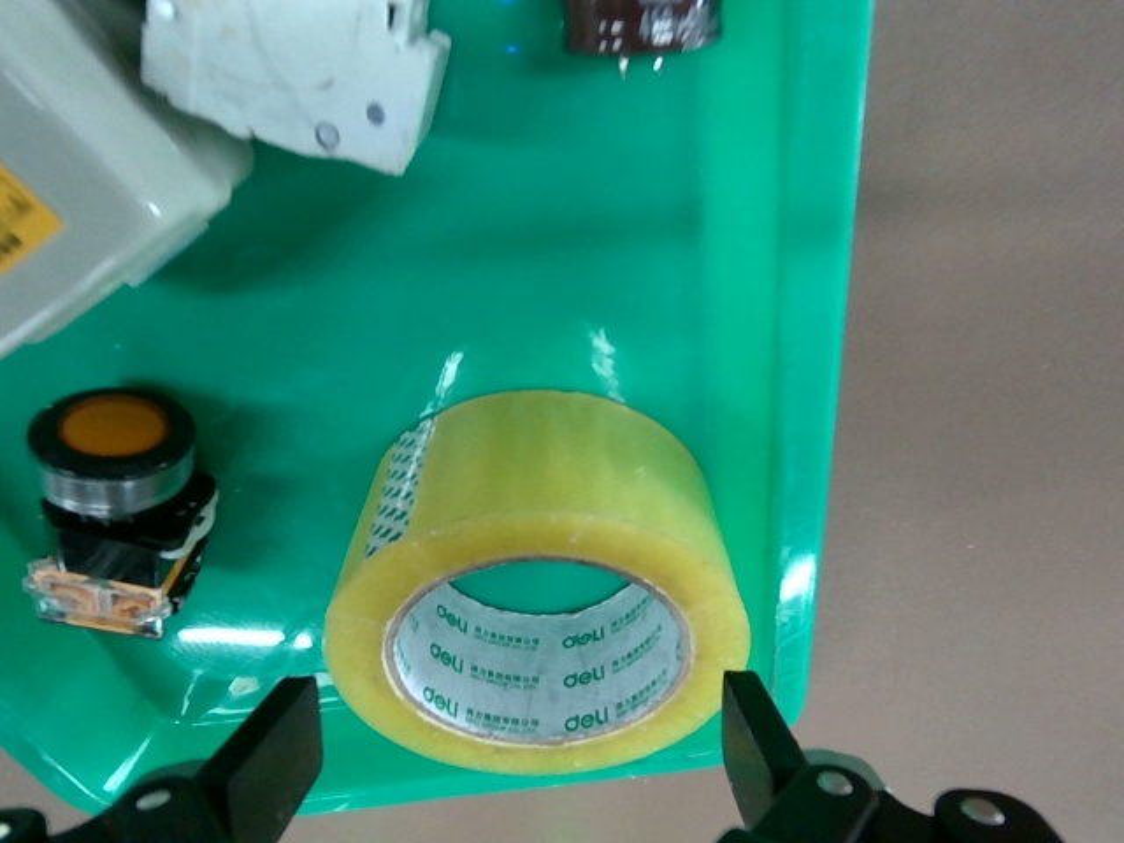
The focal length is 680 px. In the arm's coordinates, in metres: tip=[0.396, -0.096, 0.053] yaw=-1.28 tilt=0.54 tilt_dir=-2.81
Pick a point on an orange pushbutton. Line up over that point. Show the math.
Orange pushbutton: pixel (111, 501)
Going straight down, the gripper lands at: (527, 527)
Offset right in the picture ~ -0.095 m
Offset up in the picture ~ 0.043 m
Picture right, in the arm's axes = (cos(yaw), sin(yaw)) = (cos(-1.28), sin(-1.28)) = (0.287, -0.958)
Picture up, in the arm's axes = (-sin(yaw), cos(yaw)) = (0.958, 0.287)
Move = offset right * picture right + offset up * picture up = -0.095 * (0.287, -0.958) + 0.043 * (0.958, 0.287) = (0.014, 0.103) m
Target = tip + move = (0.396, -0.096) + (0.014, 0.103) = (0.410, 0.007) m
Distance to move = sqrt(0.014**2 + 0.103**2) = 0.104 m
Lined up before the move (within 0.02 m)? 0.104 >= 0.02, so no
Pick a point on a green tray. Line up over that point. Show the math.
Green tray: pixel (703, 264)
Going straight down, the gripper lands at: (527, 527)
Offset right in the picture ~ 0.046 m
Offset up in the picture ~ 0.083 m
Picture right, in the arm's axes = (cos(yaw), sin(yaw)) = (cos(-1.28), sin(-1.28)) = (0.287, -0.958)
Picture up, in the arm's axes = (-sin(yaw), cos(yaw)) = (0.958, 0.287)
Move = offset right * picture right + offset up * picture up = 0.046 * (0.287, -0.958) + 0.083 * (0.958, 0.287) = (0.093, -0.020) m
Target = tip + move = (0.396, -0.096) + (0.093, -0.020) = (0.489, -0.116) m
Distance to move = sqrt(0.093**2 + (-0.020)**2) = 0.095 m
Lined up before the move (within 0.02 m)? 0.095 >= 0.02, so no
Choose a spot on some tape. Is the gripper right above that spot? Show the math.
Tape: pixel (529, 582)
Going straight down, the gripper lands at: (527, 527)
Offset right in the picture ~ -0.001 m
Offset up in the picture ~ -0.025 m
Picture right, in the arm's axes = (cos(yaw), sin(yaw)) = (cos(-1.28), sin(-1.28)) = (0.287, -0.958)
Picture up, in the arm's axes = (-sin(yaw), cos(yaw)) = (0.958, 0.287)
Move = offset right * picture right + offset up * picture up = -0.001 * (0.287, -0.958) + (-0.025) * (0.958, 0.287) = (-0.024, -0.006) m
Target = tip + move = (0.396, -0.096) + (-0.024, -0.006) = (0.372, -0.102) m
Distance to move = sqrt((-0.024)**2 + (-0.006)**2) = 0.025 m
Lined up (within 0.02 m)? 0.025 >= 0.02, so no
